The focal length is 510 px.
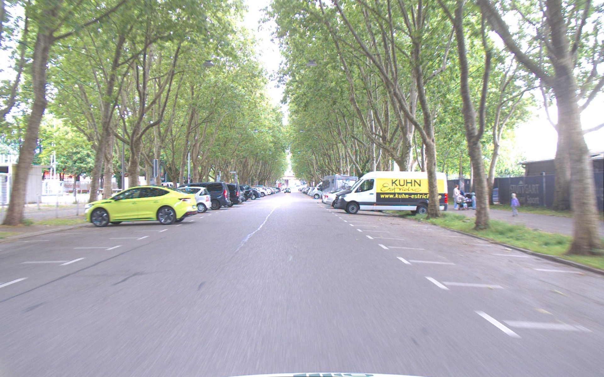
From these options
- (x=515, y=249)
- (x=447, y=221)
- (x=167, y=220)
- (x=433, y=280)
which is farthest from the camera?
(x=447, y=221)

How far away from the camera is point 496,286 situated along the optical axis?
8.34 m

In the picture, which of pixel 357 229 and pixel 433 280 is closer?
pixel 433 280

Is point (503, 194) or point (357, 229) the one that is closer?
point (357, 229)

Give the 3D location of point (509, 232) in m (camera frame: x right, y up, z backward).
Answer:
(7.42, -1.65, -18.63)

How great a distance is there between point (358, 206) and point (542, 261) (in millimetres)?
19088

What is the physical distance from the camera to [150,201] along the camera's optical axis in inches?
830

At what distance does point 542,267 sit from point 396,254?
3187 mm

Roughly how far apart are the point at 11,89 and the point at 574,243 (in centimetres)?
2926

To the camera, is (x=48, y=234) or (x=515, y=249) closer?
(x=515, y=249)

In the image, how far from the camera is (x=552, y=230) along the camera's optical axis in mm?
18218

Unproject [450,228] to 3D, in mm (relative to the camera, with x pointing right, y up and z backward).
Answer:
(6185, -1763, -21951)

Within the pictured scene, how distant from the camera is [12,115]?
30.3m

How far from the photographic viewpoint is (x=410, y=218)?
27509mm

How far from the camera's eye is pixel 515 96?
37.8 m

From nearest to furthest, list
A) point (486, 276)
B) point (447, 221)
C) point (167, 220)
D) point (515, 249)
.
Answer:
point (486, 276), point (515, 249), point (167, 220), point (447, 221)

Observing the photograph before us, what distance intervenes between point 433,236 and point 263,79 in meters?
39.5

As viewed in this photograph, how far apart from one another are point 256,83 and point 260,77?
0.82 metres

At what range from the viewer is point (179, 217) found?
2109 centimetres

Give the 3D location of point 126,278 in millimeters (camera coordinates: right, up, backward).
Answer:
(-3115, -1534, -8791)

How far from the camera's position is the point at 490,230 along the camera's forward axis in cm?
1913

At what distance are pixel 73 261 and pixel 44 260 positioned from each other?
32.8 inches

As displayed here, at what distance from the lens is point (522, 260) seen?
1220cm
